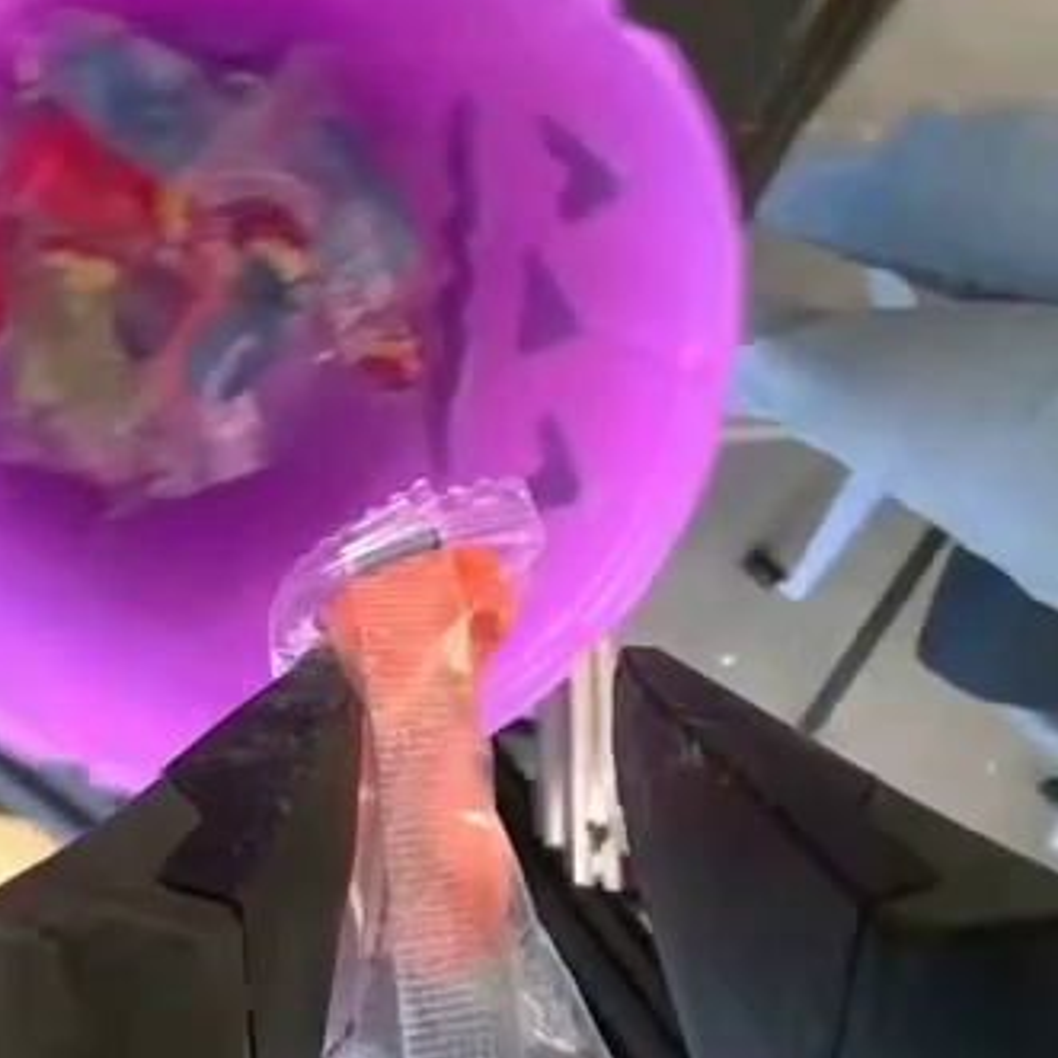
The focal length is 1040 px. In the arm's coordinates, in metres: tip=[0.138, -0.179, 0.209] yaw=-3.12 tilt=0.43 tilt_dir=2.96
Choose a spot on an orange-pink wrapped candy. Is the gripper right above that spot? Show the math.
Orange-pink wrapped candy: pixel (429, 704)
Going straight down, the gripper lands at: (142, 317)
Gap right in the picture ≈ -0.008 m, ignoring height (the point only appears right of the landing spot because of the viewpoint)
Gap up in the picture ≈ 0.001 m
Picture right, in the arm's axes = (cos(yaw), sin(yaw)) = (cos(-3.12), sin(-3.12)) = (-1.000, -0.022)
Picture up, in the arm's axes = (-sin(yaw), cos(yaw)) = (0.022, -1.000)
Move = gap right × picture right + gap up × picture up = -0.008 × (-1.000, -0.022) + 0.001 × (0.022, -1.000) = (0.008, -0.001) m
Goal = tip + move = (0.138, -0.179) + (0.008, -0.001) = (0.146, -0.180) m
Distance to move = √(0.008² + (-0.001)²) = 0.008 m
Lined up (within 0.02 m)? 0.008 < 0.02, so yes
